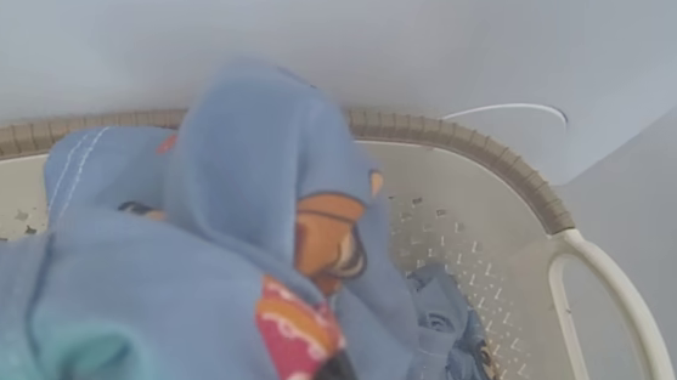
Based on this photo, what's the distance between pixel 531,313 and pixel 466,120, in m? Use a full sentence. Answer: distance from pixel 531,313 to pixel 466,120 is roughly 0.097 metres
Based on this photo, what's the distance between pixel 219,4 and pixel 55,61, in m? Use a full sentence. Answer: distance from pixel 219,4 to pixel 55,61 is roughly 0.063 metres
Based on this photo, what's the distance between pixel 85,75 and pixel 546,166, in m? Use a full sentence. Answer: distance from pixel 85,75 to pixel 546,166 is roughly 0.276 metres
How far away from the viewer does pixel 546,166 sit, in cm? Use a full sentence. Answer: Measured from the camera, pixel 546,166 is 37.8 centimetres away.
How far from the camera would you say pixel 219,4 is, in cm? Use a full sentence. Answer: Pixel 219,4 appears at a camera distance of 19.1 centimetres.
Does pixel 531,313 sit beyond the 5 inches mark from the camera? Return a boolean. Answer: true
